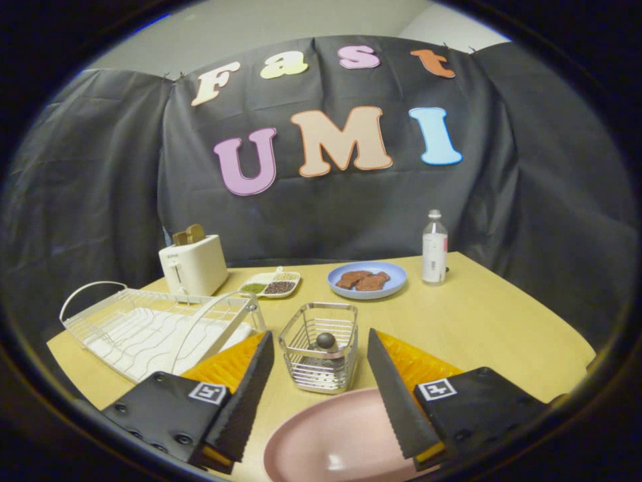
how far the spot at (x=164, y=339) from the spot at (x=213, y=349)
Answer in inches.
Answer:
9in
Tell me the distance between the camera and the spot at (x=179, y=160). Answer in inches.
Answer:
33in
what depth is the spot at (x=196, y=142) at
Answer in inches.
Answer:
33in
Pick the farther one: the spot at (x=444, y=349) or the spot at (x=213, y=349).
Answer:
the spot at (x=444, y=349)
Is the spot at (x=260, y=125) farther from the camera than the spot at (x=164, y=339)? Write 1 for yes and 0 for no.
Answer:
1
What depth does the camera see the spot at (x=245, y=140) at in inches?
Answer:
32in
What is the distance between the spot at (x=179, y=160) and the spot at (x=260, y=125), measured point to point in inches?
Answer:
18in
